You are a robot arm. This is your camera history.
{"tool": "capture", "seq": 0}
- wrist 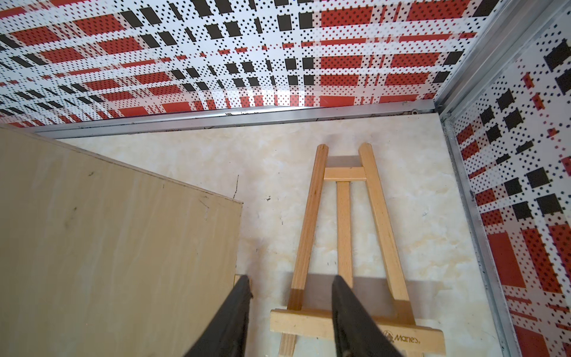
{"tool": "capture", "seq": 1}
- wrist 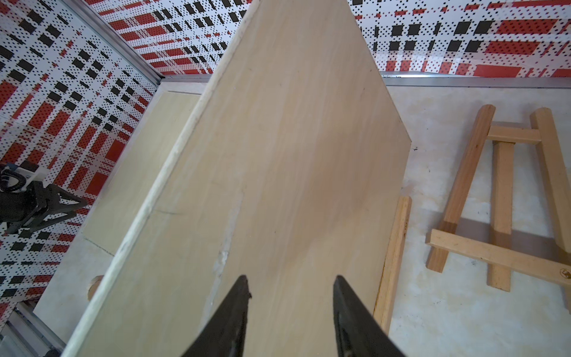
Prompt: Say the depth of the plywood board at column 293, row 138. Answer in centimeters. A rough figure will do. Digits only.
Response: 15

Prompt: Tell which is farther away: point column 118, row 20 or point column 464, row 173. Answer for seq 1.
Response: point column 118, row 20

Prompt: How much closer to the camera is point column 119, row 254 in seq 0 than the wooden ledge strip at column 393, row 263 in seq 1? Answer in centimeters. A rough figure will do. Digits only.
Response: 13

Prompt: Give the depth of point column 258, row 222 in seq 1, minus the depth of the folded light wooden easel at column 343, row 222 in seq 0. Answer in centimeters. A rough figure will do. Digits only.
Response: -16

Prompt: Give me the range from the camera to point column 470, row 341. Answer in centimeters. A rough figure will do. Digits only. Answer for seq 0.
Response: 24

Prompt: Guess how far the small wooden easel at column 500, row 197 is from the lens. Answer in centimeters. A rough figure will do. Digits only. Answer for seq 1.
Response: 30

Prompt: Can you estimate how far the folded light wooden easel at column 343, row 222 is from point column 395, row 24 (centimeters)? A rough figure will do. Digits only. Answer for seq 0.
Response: 27

